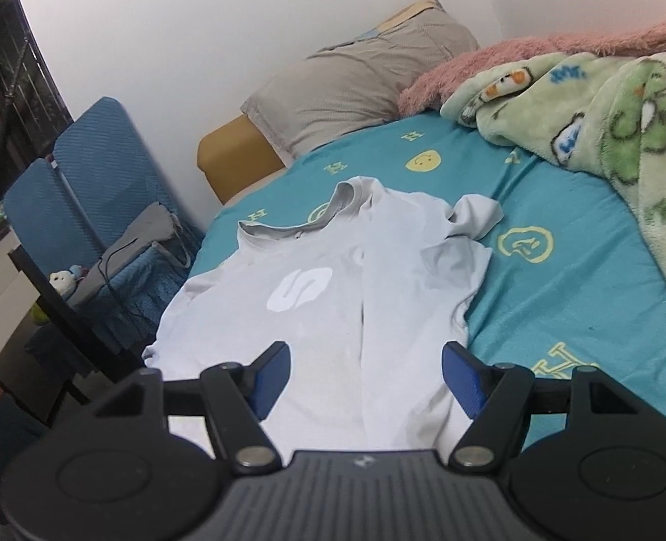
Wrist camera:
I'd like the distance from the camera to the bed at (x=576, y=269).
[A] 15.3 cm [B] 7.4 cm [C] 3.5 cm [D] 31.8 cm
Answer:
D
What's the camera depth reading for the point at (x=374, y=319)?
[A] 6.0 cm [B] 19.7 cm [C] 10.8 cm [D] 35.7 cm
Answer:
D
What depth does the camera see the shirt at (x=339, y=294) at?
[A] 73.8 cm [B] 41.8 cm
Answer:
B
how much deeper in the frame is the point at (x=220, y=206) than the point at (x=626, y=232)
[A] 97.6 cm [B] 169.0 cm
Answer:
A
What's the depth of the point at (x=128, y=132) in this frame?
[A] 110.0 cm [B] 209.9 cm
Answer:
A
